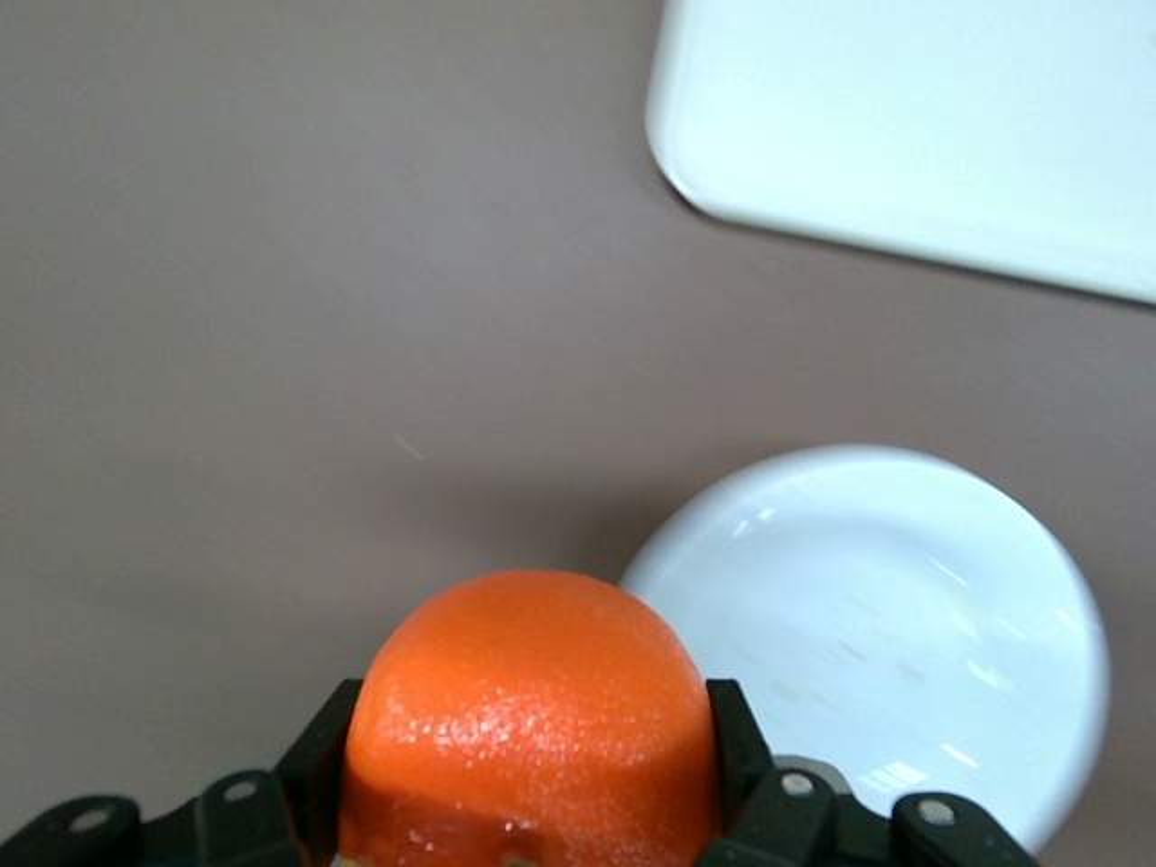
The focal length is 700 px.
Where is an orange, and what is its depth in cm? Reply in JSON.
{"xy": [531, 727], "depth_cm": 12.3}
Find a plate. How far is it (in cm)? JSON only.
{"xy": [905, 627], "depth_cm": 32.1}
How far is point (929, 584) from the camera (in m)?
0.315
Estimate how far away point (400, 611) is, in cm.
33.5
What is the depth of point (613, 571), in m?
0.335
